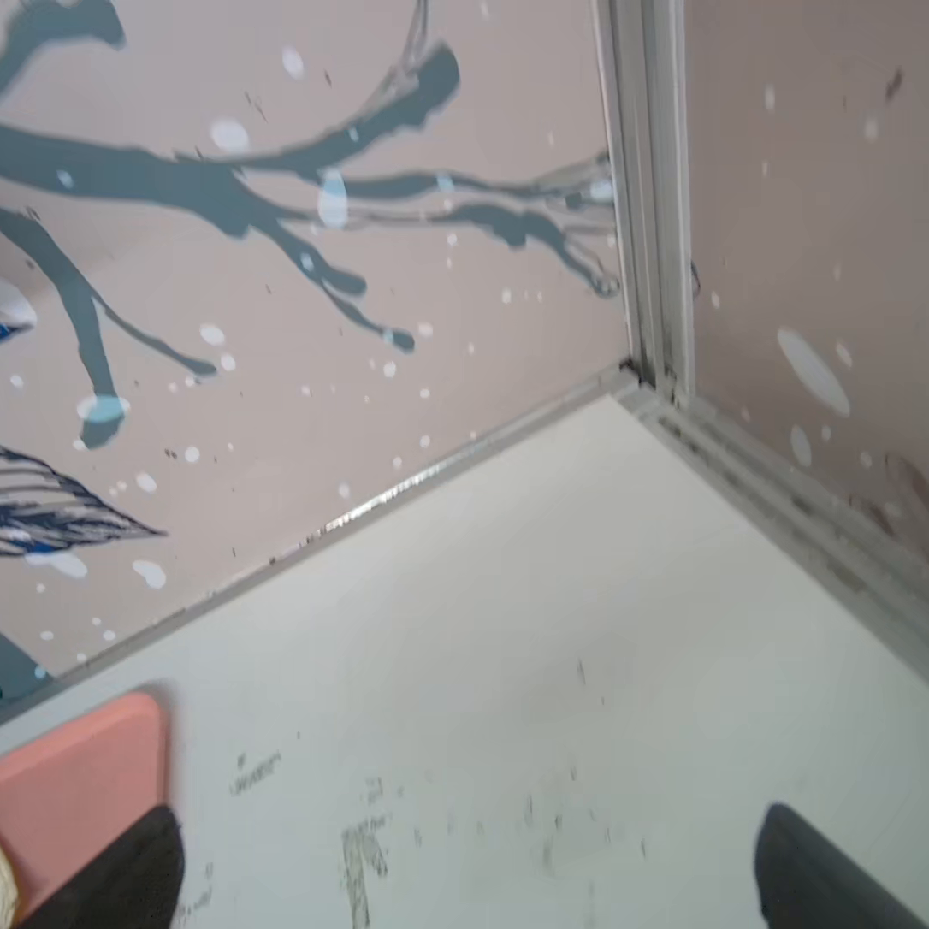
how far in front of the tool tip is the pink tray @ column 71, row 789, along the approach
About 0.190 metres.

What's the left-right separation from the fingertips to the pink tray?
0.257 metres left.

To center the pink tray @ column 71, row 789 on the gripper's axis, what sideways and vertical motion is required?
0.257 metres left, 0.228 metres down.

